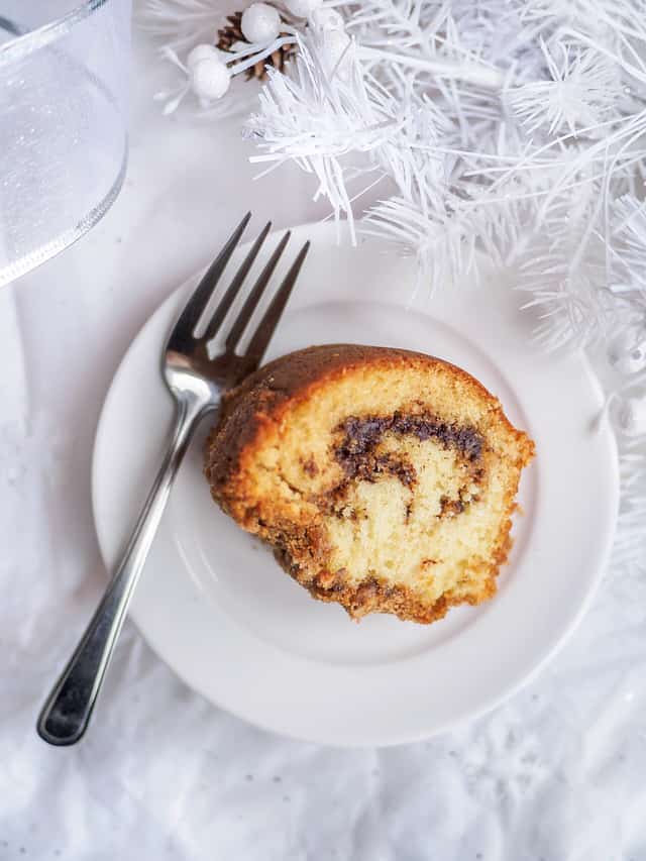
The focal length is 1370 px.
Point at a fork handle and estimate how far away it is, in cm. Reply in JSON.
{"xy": [113, 604], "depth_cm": 45.0}
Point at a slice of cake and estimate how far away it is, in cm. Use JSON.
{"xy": [371, 477], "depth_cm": 42.7}
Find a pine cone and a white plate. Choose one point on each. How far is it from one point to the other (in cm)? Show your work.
Pine cone: pixel (236, 35), depth ≈ 45.9 cm
White plate: pixel (319, 641), depth ≈ 46.5 cm
Difference in the image plane ≈ 20.5 cm
Depth difference = 46.5 - 45.9 = 0.6 cm
Distance = √(difference in the image plane² + depth difference²) = √(20.5² + 0.6²) = 20.5 cm
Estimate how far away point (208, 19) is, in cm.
47.3
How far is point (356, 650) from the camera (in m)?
0.47
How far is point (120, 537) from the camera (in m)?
0.46
